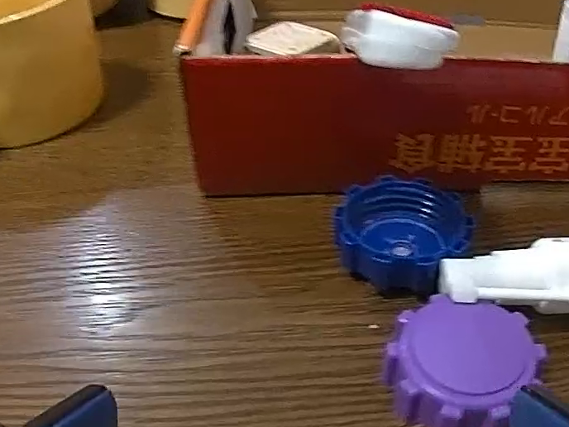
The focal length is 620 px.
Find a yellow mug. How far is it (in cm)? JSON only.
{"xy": [16, 54], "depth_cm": 28.8}
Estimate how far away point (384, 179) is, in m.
0.26
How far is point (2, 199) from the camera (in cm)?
28.5
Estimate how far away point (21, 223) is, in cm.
27.1
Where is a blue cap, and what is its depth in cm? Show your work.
Position in the image: (393, 226)
Opposite edges: (337, 209), (455, 258)
Size in pixels = √((455 - 337)² + (258 - 209)²) = 128 px
Physical size ≈ 5.1 cm
Distance = focal length · physical size / size in pixels = 620 · 5.1 / 128 = 24.7 cm
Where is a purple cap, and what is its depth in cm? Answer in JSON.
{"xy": [457, 360], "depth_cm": 18.8}
